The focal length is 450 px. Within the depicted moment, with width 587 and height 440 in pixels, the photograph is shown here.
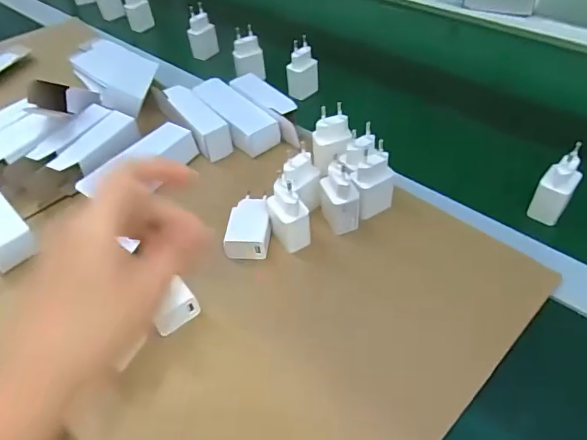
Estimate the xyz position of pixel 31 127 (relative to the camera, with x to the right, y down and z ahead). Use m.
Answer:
(-0.315, -0.112, 0.542)

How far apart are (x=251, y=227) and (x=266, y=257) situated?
1.26 inches

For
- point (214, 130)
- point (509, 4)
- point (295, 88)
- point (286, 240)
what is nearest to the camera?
point (286, 240)

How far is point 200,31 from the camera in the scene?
719 millimetres

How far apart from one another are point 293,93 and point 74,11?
66.3cm

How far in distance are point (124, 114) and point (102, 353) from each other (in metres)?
0.393

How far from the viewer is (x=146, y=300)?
21.9 centimetres

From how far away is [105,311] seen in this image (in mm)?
206

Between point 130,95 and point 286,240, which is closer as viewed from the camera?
point 286,240

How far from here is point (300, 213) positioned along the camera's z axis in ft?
1.342

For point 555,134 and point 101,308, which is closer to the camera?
point 101,308

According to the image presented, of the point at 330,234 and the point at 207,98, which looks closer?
the point at 330,234

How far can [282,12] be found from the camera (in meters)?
1.327

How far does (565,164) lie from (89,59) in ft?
2.131

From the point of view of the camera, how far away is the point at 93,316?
202 mm

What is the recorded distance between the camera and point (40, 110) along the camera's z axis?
52.2cm

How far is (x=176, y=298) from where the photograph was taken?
1.228 feet

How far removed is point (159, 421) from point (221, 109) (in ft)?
1.157

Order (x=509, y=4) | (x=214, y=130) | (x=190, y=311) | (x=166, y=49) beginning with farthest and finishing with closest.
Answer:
(x=166, y=49), (x=509, y=4), (x=214, y=130), (x=190, y=311)

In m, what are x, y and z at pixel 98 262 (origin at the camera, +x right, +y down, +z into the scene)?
(-0.088, 0.019, 0.203)

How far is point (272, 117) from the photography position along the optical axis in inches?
20.79

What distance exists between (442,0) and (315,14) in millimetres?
589

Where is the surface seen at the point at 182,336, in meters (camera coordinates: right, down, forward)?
(-0.092, 0.097, 0.375)
